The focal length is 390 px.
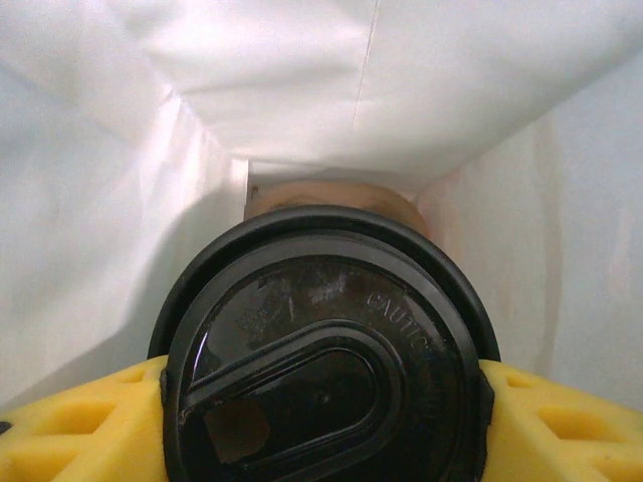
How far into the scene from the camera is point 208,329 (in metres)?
0.083

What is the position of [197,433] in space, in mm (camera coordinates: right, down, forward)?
(-25, 39, 78)

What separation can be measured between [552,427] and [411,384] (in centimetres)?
2.7

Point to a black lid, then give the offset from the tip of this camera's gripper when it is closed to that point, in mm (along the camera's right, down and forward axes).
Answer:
[322,351], offset (-1, -11, -11)

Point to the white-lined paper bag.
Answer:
[402,90]

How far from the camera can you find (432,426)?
0.083 m

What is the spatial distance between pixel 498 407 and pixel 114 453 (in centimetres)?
6.9

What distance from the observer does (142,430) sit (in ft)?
0.231

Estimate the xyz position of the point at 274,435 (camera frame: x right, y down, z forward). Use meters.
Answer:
(-0.010, 0.041, 0.081)

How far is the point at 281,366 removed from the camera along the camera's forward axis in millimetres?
81

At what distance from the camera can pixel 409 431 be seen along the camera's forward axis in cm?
8.3

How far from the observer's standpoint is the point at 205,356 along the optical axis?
82mm

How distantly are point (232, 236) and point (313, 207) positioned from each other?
0.020m

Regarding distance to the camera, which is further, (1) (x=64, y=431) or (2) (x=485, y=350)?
(2) (x=485, y=350)

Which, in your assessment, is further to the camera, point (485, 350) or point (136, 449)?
point (485, 350)

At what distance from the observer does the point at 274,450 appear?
81mm

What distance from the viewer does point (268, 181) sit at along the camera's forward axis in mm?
208
